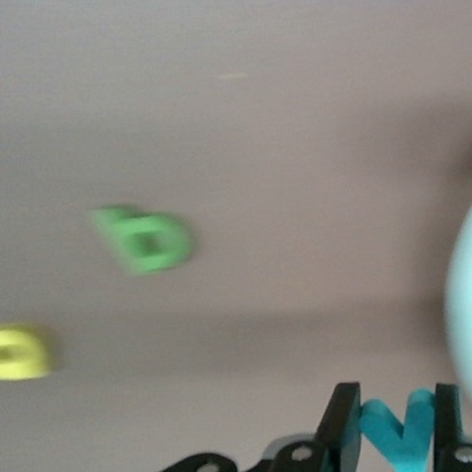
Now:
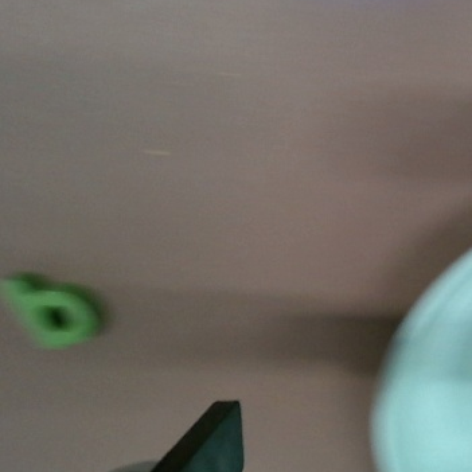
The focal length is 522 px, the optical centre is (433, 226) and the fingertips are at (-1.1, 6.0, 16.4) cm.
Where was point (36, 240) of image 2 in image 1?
[126, 171]
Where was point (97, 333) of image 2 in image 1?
[189, 257]
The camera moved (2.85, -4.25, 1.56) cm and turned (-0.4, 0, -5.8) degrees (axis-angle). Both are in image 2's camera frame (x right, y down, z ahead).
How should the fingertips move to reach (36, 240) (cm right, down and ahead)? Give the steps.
Same point in image 1: (126, 171)
Lens distortion: small
Without the rotation = (126, 171) rotated by (0.4, 0, 5.8) degrees = (133, 137)
Parallax in y = 137 - 240 = -103 px
Pixels from centre = 137 - 226 = -89 px
Depth = (focal length * move down - pixels from centre * move ahead) / parallax = (522 * (-4.25) - (-89) * 1.56) / (-103) = (-2218.5 - (-138.84)) / (-103) = -2079.66 / (-103) = 20.2 cm
Right of the camera ~ -15.6 cm
Down from the camera ~ 0.5 cm
Offset = (right, down, depth) - fingertips = (-15.6, 0.5, 20.2) - (-1.1, 6.0, 16.4) = (-14.5, -5.5, 3.8) cm
Would the fingertips close on that exact spot? no
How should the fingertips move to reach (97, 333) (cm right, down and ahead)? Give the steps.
Same point in image 1: (189, 257)
Lens distortion: small
Without the rotation = (189, 257) rotated by (0.4, 0, 5.8) degrees = (187, 229)
Parallax in y = 229 - 333 = -104 px
Pixels from centre = 229 - 226 = 3 px
Depth = (focal length * move down - pixels from centre * move ahead) / parallax = (522 * (-4.25) - 3 * 1.56) / (-104) = (-2218.5 - 4.68) / (-104) = -2223.18 / (-104) = 21.4 cm
Right of the camera ~ -14.0 cm
Down from the camera ~ 4.4 cm
Offset = (right, down, depth) - fingertips = (-14.0, 4.4, 21.4) - (-1.1, 6.0, 16.4) = (-12.9, -1.6, 5.0) cm
Would the fingertips close on that exact spot? no
